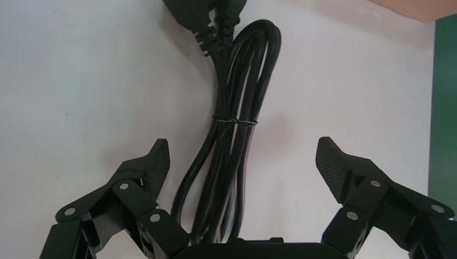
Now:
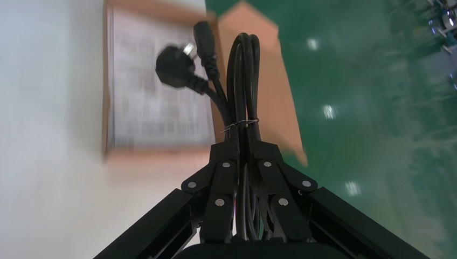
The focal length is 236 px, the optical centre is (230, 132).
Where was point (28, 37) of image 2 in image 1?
out of view
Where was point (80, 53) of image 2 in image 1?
out of view
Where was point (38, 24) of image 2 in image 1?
out of view
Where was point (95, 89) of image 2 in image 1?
out of view
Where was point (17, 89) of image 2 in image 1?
out of view
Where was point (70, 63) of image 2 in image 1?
out of view
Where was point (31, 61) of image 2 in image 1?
out of view
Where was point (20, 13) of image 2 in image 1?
out of view
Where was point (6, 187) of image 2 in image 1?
out of view
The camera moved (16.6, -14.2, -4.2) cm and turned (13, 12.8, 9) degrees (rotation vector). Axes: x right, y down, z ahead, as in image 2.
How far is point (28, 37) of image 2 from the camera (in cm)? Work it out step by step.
Match in image 1: out of view, so can't triangulate
Depth by eye ≈ 28.3 cm
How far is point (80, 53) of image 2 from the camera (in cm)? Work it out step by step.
Match in image 1: out of view, so can't triangulate
Depth by eye ≈ 31.5 cm
